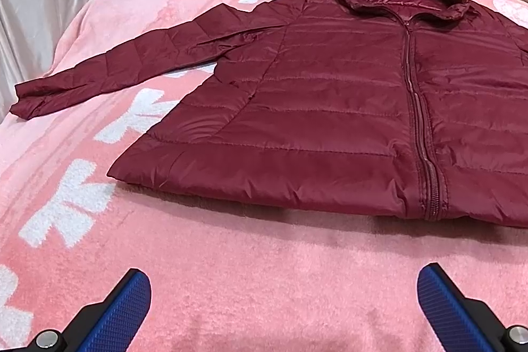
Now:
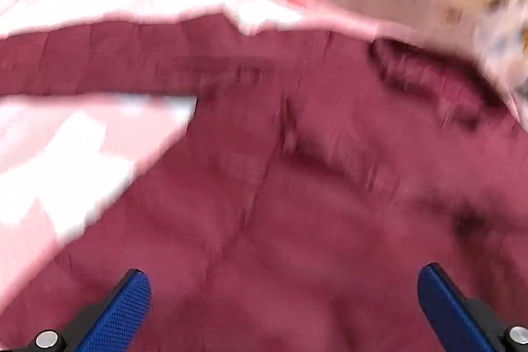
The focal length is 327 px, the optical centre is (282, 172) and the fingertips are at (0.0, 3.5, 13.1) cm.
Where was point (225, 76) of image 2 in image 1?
[233, 42]
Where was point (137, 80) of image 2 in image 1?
[176, 62]
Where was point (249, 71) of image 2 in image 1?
[249, 34]
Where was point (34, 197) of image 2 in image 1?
[127, 126]
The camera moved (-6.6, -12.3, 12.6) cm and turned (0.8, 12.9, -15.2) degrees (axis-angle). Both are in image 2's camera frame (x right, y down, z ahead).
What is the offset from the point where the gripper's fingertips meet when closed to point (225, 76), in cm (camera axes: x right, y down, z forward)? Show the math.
In image 1: (233, 42)
Lens distortion: too large to triangulate
Estimated depth ≈ 33.4 cm
Right of the camera ≈ -6.1 cm
Down from the camera ≈ -10.2 cm
Offset = (right, down, depth) − fingertips = (-6.1, -10.2, 33.4) − (0.0, 3.5, 13.1) = (-6.1, -13.7, 20.3) cm
Between the fingers? no
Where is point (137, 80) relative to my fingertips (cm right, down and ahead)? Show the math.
In image 1: (176, 62)
Lens distortion: too large to triangulate
Estimated depth ≈ 30.4 cm
Right of the camera ≈ -15.0 cm
Down from the camera ≈ -9.5 cm
Offset = (right, down, depth) − fingertips = (-15.0, -9.5, 30.4) − (0.0, 3.5, 13.1) = (-15.0, -13.0, 17.3) cm
Between the fingers? no
